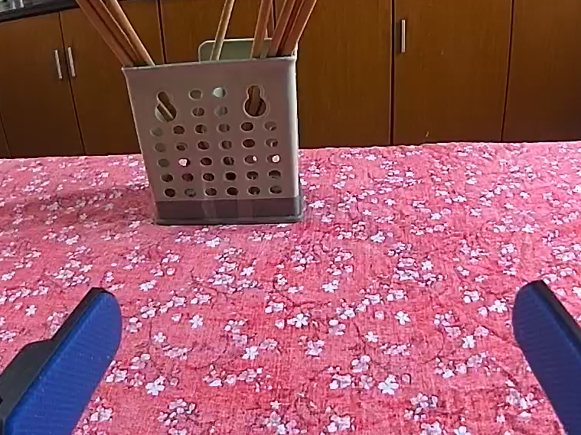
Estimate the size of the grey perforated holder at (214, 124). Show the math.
Physical span ≈ 12.7 cm
Opposite edges: (140, 146), (297, 138)
Span in the image = sqrt((297 - 140)^2 + (146 - 138)^2) = 157 px
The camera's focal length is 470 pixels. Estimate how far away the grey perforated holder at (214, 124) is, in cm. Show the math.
Depth = focal length * physical span / span in the image = 470 * 12.7 / 157 = 38.0 cm
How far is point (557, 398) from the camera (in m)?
0.082
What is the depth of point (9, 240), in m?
0.362
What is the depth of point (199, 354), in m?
0.260
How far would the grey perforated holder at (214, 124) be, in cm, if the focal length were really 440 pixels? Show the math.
Depth = focal length * physical span / span in the image = 440 * 12.7 / 157 = 35.6 cm
